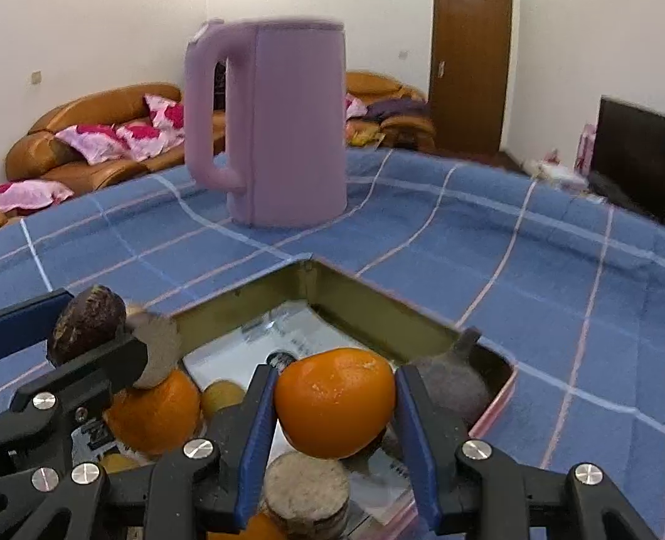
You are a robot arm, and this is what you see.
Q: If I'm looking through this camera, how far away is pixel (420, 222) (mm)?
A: roughly 391mm
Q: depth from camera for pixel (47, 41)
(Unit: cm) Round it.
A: roughly 181cm
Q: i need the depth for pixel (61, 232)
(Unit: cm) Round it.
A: roughly 33cm
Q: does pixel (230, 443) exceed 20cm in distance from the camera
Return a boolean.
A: false
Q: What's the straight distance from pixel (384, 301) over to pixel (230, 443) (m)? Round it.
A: roughly 0.14m
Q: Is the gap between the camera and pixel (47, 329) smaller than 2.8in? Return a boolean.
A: false
